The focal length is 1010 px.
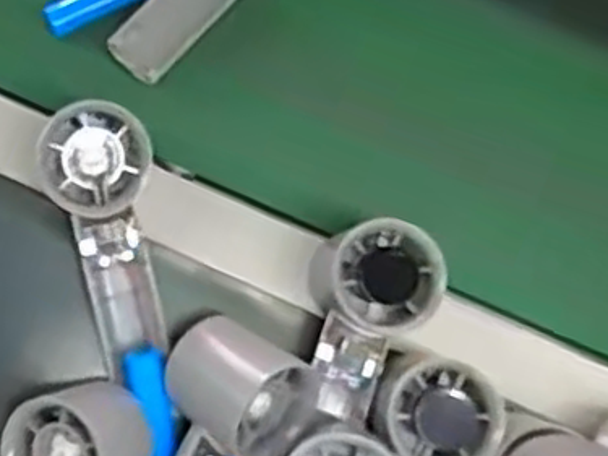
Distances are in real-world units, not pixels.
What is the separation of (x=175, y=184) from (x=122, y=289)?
0.238ft

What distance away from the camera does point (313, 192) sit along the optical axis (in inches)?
23.22

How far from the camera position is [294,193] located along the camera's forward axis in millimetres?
586

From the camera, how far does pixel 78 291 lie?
1.727ft

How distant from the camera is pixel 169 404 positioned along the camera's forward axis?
52.0 centimetres

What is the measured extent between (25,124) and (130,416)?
0.559 feet

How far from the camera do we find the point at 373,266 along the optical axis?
53.2cm

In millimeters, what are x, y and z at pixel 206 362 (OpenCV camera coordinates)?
(-50, 68, 514)

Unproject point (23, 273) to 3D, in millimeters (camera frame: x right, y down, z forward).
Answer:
(-150, 25, 528)

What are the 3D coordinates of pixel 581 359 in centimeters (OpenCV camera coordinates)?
(15.1, 7.2, 61.0)

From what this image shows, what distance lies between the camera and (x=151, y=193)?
556 mm

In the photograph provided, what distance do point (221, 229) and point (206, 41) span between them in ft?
0.35

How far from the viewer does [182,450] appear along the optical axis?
506mm

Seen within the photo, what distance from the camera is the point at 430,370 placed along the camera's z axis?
53.5cm

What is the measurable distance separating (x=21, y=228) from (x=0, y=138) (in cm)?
5.2

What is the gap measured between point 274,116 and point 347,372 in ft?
0.50

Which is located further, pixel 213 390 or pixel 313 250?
pixel 313 250

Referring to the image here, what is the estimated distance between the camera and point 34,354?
0.52 meters

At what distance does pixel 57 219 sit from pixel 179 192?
0.07 m
